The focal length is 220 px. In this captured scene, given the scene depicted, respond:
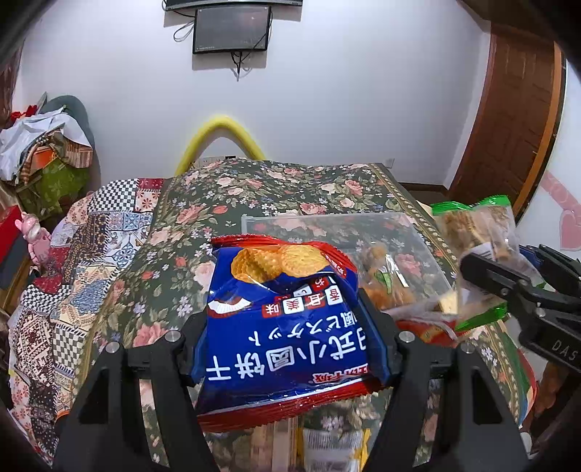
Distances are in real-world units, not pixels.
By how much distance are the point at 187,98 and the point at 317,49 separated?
79.2cm

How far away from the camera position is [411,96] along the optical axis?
1.218 metres

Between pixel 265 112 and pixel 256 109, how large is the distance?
5.8 cm

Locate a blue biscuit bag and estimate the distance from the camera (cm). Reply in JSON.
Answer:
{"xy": [283, 312], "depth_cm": 8.1}

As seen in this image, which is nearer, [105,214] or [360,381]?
[360,381]

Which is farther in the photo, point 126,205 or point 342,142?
point 342,142

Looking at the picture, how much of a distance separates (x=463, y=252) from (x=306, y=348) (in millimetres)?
121

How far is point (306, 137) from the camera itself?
4.403ft

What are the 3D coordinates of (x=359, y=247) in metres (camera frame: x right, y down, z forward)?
(0.113, 0.021, 0.358)

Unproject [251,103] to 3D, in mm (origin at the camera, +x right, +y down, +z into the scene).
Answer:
(-231, -754, 1116)

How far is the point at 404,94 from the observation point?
3.964ft

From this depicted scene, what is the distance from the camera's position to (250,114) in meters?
1.162

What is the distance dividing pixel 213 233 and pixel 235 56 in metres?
1.105

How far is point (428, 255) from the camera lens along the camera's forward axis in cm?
27.1

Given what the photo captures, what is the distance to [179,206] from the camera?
449 millimetres

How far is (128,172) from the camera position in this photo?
1151mm

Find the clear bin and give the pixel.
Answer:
(326, 225)

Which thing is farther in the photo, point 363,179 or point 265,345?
point 363,179

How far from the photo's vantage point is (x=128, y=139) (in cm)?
101.4
